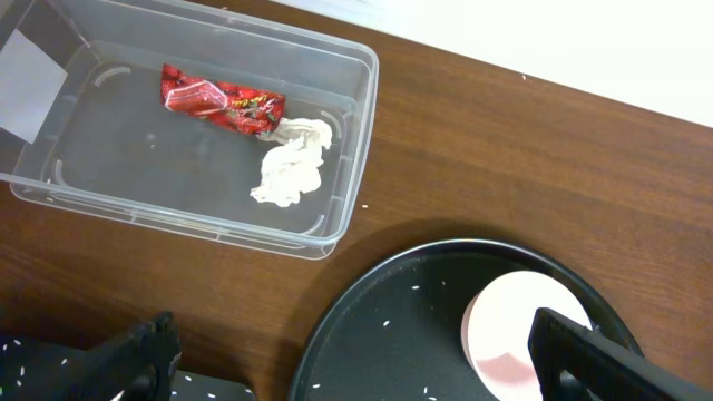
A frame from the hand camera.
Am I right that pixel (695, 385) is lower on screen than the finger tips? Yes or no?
Yes

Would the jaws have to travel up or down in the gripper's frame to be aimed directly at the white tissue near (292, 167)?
Down

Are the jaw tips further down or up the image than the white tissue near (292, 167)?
Down

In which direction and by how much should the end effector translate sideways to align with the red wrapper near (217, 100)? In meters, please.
0.149 m to the left

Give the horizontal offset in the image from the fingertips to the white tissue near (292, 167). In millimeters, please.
66 mm to the left

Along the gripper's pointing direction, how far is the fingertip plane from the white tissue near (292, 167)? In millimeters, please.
About 269 mm

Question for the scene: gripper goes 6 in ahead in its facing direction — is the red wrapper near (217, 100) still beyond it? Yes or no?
Yes

